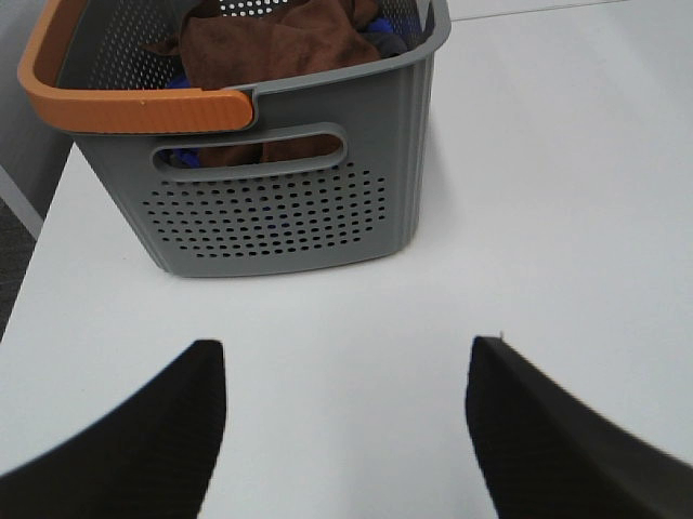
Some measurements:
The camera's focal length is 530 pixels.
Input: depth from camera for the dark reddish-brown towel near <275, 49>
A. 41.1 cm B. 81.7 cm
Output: A.
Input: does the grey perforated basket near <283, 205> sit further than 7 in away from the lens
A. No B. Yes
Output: B.
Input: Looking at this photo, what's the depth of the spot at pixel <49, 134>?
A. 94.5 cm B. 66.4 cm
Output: B.
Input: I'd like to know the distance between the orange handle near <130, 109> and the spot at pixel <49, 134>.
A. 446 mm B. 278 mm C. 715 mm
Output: A.
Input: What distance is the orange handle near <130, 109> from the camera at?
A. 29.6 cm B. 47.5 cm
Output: A.
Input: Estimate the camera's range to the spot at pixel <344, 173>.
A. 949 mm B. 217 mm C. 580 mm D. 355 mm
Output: D.
